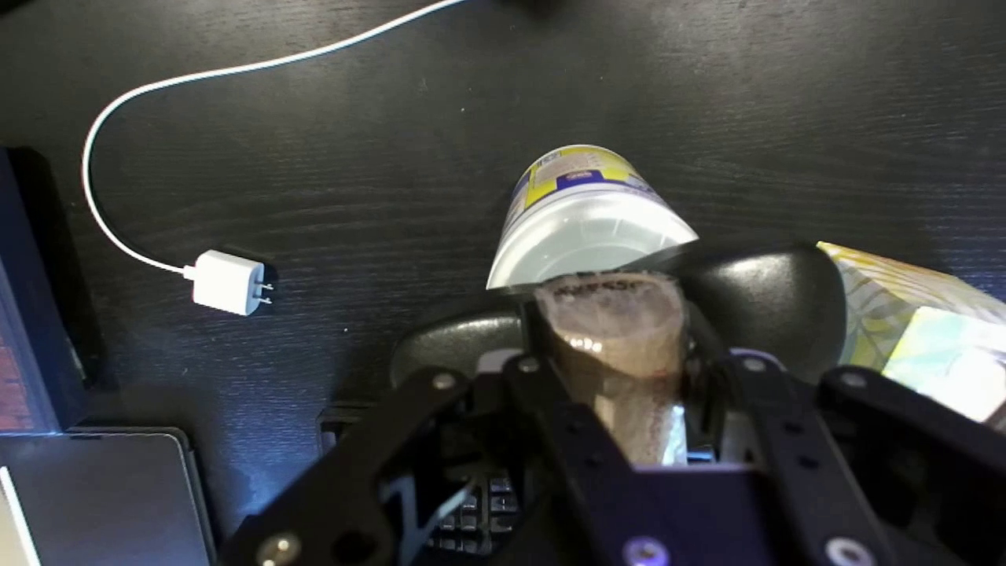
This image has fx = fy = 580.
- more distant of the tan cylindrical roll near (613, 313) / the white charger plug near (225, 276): white charger plug
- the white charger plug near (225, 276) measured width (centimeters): 4
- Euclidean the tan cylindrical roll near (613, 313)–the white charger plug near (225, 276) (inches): 16
